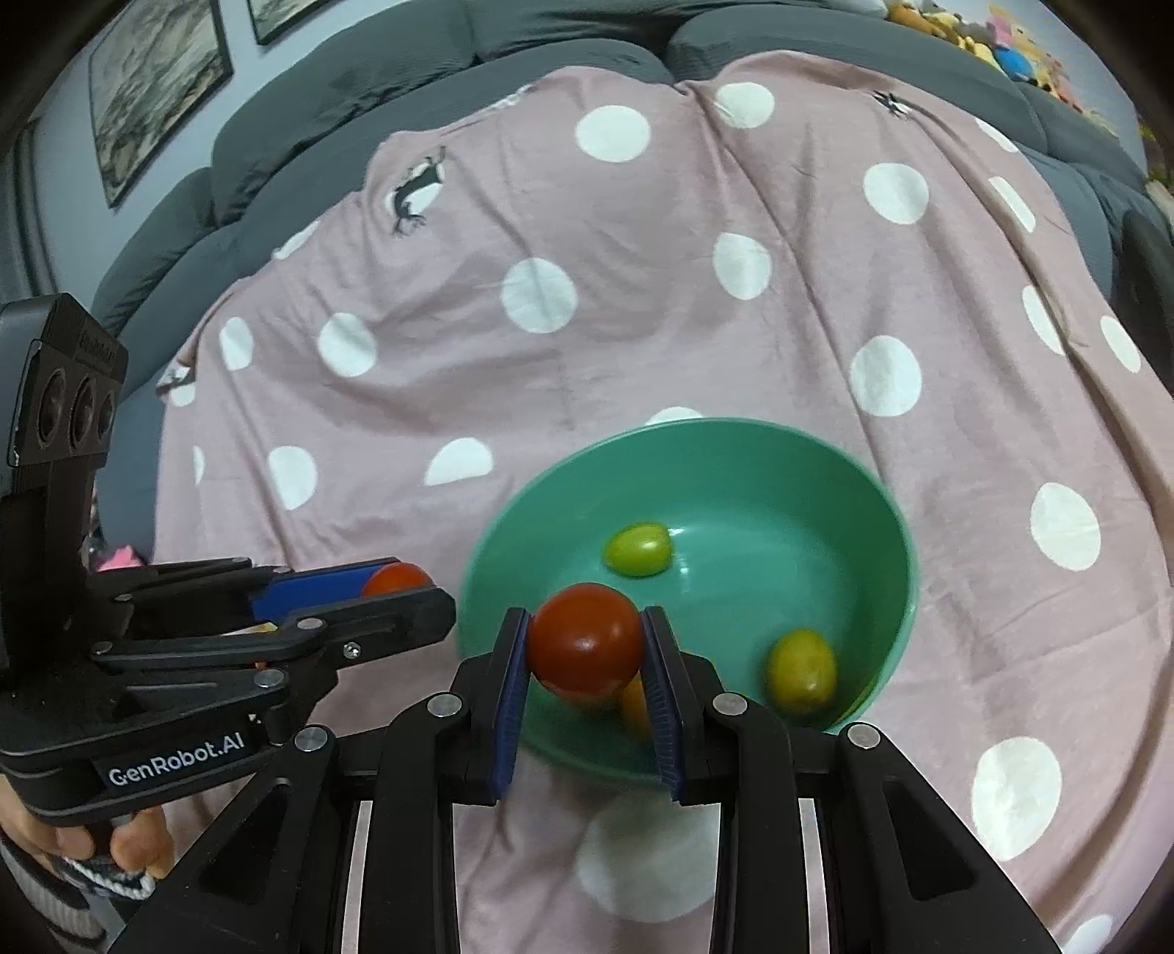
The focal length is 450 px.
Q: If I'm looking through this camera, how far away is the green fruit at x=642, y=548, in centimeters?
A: Estimated at 27.0 cm.
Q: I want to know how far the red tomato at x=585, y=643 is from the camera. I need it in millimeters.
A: It's 103 mm away.
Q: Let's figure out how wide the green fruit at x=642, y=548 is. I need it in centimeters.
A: Close to 4.3 cm.
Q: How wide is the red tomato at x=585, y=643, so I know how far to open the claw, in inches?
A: About 1.2 in across.
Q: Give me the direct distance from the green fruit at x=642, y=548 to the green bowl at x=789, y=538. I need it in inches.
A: Approximately 3.5 in.
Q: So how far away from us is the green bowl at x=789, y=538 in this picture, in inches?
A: 9.9 in or so.
